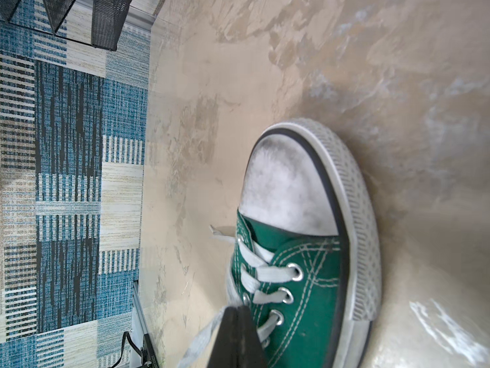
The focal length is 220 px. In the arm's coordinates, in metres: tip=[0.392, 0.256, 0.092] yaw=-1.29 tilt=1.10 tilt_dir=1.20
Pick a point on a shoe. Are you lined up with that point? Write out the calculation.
Shoe: pixel (304, 276)
Spot straight below the gripper: (300, 302)
Offset right in the picture: about 0.005 m
Offset up in the picture: about 0.013 m
Picture right, in the arm's axes = (cos(yaw), sin(yaw)) = (cos(-1.29), sin(-1.29)) = (0.277, -0.961)
Picture up, in the arm's axes = (-sin(yaw), cos(yaw)) = (0.961, 0.277)
Move = offset right * picture right + offset up * picture up = 0.005 * (0.277, -0.961) + 0.013 * (0.961, 0.277) = (0.014, -0.001) m
Goal = tip + move = (0.392, 0.256) + (0.014, -0.001) = (0.406, 0.255) m
Distance to move = sqrt(0.014^2 + (-0.001)^2) = 0.014 m
Lined up (within 0.02 m)? 0.014 < 0.02, so yes
